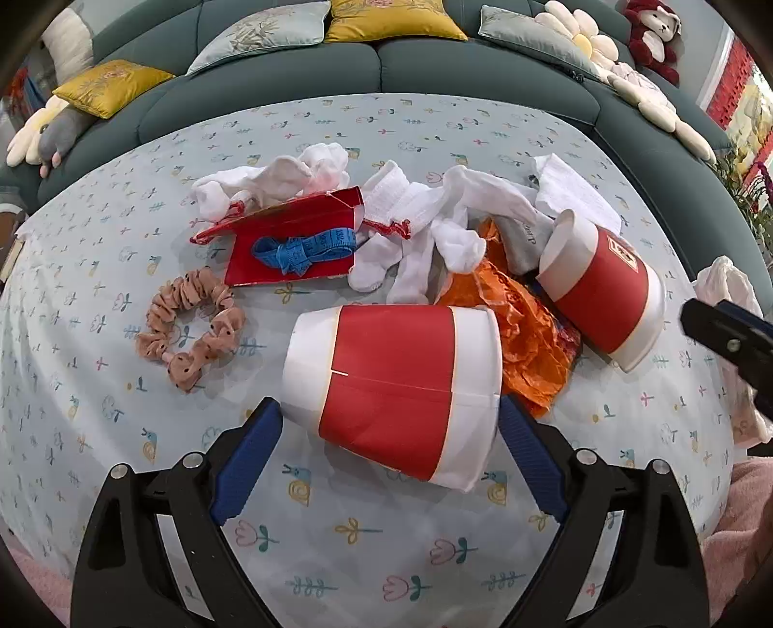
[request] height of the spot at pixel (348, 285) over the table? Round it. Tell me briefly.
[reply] Measured up from the table, the spot at pixel (348, 285) is at 0 centimeters.
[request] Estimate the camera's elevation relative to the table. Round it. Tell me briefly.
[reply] The lens's height over the table is 15 centimeters.
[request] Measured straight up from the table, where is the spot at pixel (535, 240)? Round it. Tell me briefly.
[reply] Measured up from the table, the spot at pixel (535, 240) is at 2 centimeters.
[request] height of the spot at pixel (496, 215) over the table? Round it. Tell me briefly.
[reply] The spot at pixel (496, 215) is 3 centimeters above the table.
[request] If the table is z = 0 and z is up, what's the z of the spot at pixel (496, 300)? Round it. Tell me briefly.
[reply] Relative to the table, the height of the spot at pixel (496, 300) is 3 centimeters.
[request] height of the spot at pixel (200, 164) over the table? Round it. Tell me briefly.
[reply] The spot at pixel (200, 164) is 0 centimeters above the table.
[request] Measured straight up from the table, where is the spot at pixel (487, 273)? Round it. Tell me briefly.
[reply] Measured up from the table, the spot at pixel (487, 273) is at 3 centimeters.
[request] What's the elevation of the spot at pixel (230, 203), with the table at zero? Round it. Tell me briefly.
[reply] Relative to the table, the height of the spot at pixel (230, 203) is 4 centimeters.
